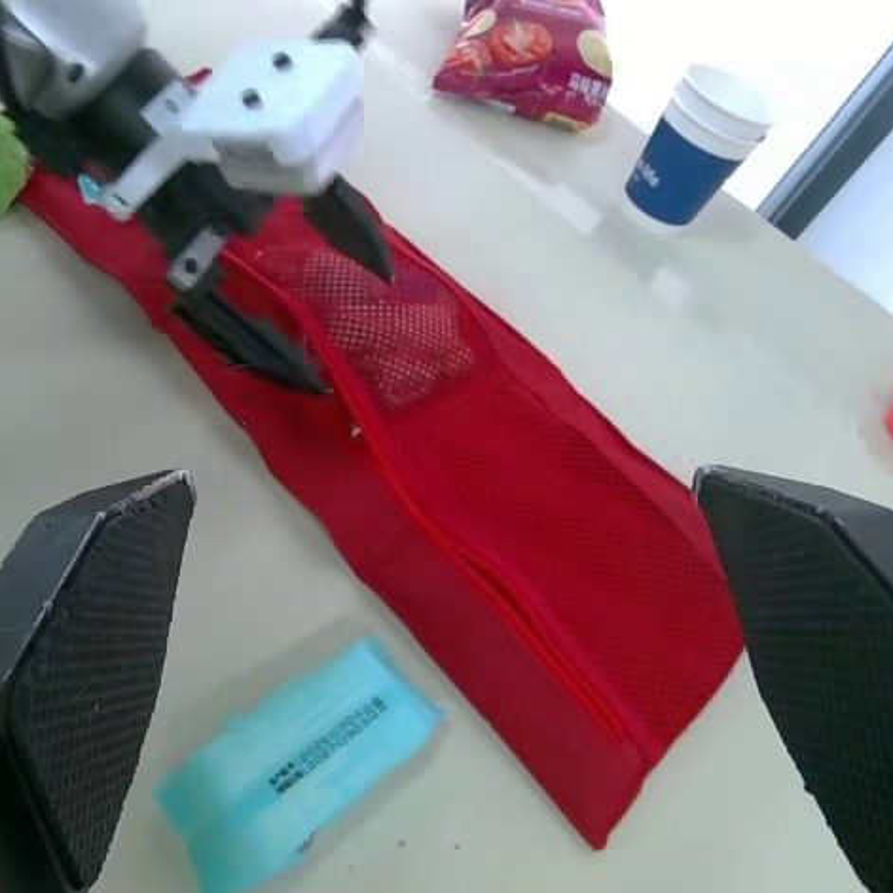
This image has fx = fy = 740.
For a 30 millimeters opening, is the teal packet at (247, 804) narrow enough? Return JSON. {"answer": false}
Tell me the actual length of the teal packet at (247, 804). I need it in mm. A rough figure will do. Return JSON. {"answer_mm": 94}
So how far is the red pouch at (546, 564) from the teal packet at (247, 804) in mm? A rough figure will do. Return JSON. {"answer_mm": 164}
